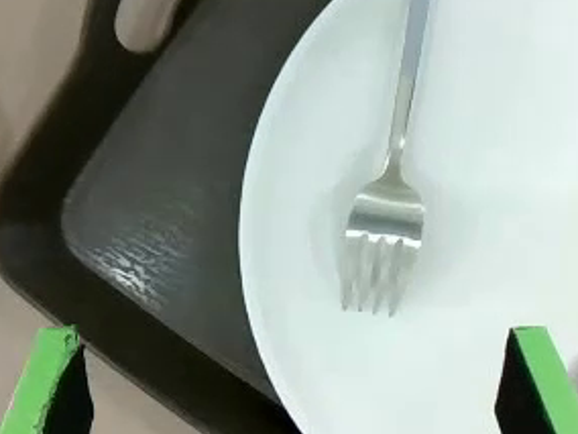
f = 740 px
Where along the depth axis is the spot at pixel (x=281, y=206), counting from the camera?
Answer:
Its depth is about 10.8 in.
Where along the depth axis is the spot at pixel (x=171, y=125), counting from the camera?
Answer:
Its depth is about 11.7 in.
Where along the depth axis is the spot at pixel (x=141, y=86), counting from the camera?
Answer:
Its depth is about 11.7 in.
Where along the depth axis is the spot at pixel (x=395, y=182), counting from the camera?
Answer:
Its depth is about 10.8 in.
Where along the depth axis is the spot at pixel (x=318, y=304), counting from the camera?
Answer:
Its depth is about 10.9 in.
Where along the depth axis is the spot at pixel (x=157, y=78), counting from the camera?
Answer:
Its depth is about 11.7 in.
